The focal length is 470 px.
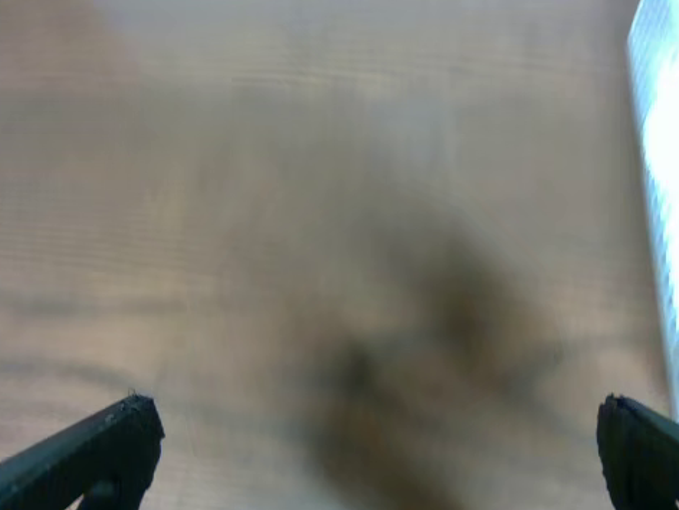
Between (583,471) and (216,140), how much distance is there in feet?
1.060

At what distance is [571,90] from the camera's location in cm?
33.9

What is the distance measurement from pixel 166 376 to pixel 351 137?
20.4 cm

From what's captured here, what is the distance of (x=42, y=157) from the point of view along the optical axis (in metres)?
0.381

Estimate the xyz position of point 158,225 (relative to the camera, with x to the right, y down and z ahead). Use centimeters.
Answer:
(-12.4, -2.0, 33.3)

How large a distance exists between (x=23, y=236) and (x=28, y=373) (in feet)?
0.344

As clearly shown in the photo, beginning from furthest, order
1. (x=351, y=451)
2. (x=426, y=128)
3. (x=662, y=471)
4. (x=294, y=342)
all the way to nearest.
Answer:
(x=426, y=128) > (x=294, y=342) > (x=351, y=451) > (x=662, y=471)

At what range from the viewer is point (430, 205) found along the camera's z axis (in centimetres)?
30.9

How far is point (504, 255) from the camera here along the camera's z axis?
0.932 feet

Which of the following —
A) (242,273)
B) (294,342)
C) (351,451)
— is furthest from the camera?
(242,273)

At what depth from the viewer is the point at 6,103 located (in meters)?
0.420

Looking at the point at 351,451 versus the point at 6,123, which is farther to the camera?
the point at 6,123

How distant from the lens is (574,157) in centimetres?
31.0

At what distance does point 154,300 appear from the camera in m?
0.305

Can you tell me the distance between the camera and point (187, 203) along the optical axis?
339mm

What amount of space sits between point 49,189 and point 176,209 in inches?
4.20

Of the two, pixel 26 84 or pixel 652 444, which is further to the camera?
pixel 26 84

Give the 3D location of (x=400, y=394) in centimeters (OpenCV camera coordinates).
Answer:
(3.4, 7.6, 25.5)

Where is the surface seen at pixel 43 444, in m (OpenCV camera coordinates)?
(-0.045, 0.029, 0.075)

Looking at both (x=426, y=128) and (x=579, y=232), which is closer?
(x=579, y=232)

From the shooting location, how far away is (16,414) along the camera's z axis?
28.2 centimetres

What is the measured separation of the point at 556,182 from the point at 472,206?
0.196 feet

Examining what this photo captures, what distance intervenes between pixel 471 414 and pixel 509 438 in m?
0.023
